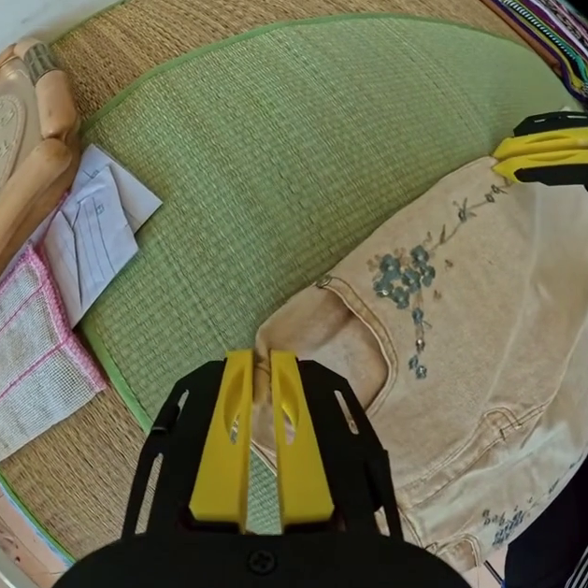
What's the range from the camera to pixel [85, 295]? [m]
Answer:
0.18m.
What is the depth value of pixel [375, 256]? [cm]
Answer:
22cm.
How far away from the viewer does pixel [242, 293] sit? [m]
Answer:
0.21m.
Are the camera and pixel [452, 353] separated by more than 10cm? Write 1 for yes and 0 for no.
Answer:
1
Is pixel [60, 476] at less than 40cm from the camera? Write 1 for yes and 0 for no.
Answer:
1
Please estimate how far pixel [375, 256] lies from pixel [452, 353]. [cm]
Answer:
12cm.
